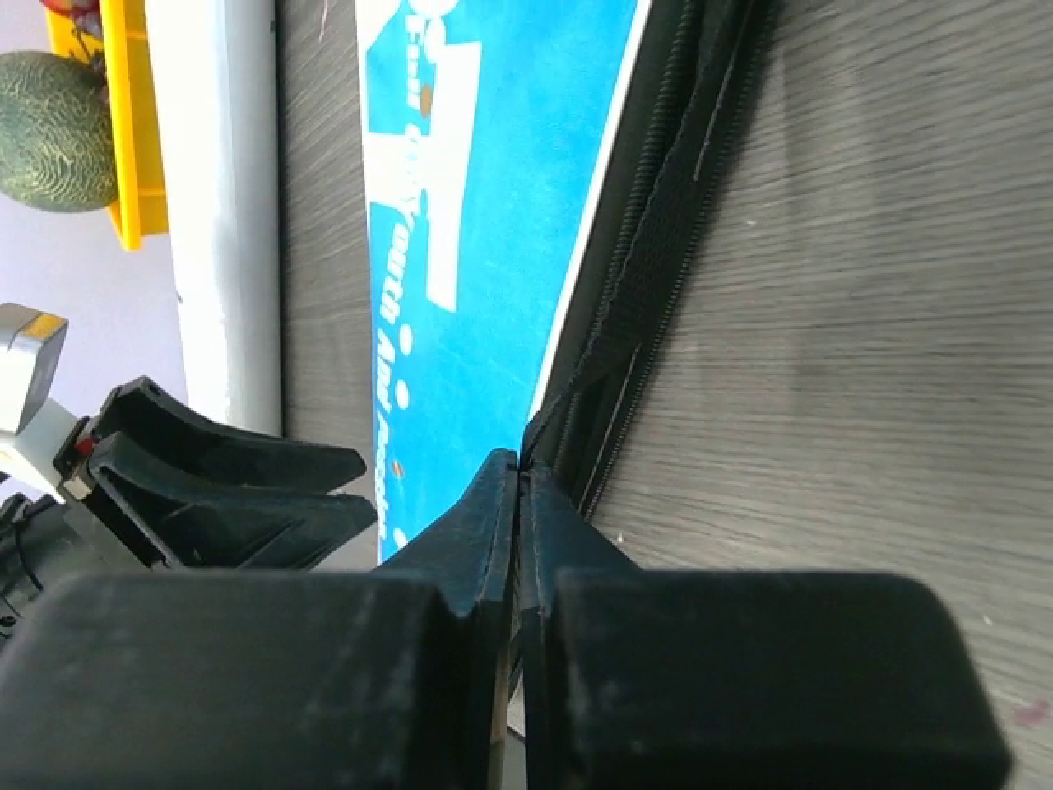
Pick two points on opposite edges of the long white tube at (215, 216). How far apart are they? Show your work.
Actual size: about 6.2 cm
Edge pixels: (170, 220), (277, 212)
Apparent size = sqrt((277 - 170)^2 + (220 - 212)^2) = 107 px
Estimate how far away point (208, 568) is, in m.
0.285
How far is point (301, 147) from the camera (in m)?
0.373
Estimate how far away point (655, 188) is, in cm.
16.1
